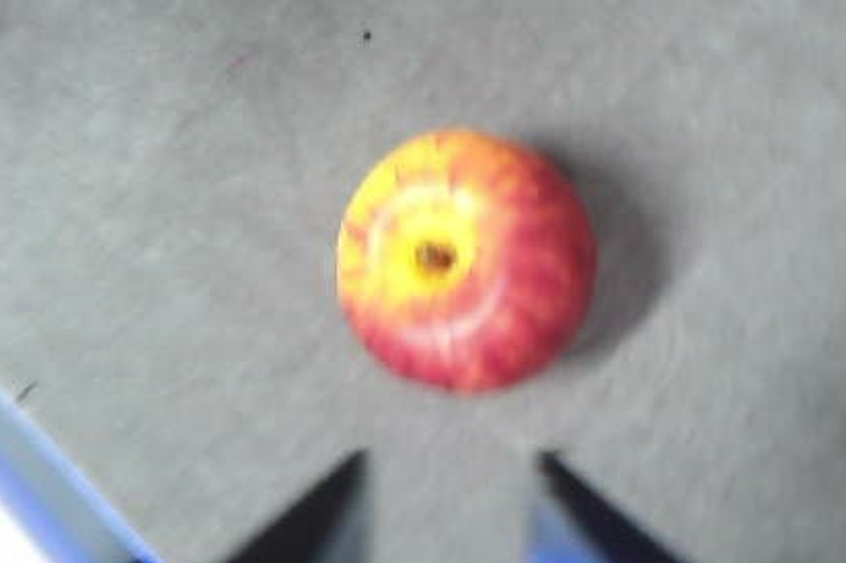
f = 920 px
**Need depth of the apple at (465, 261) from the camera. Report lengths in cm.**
24.9 cm.

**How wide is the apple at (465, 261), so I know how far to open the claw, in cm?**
7.3 cm.

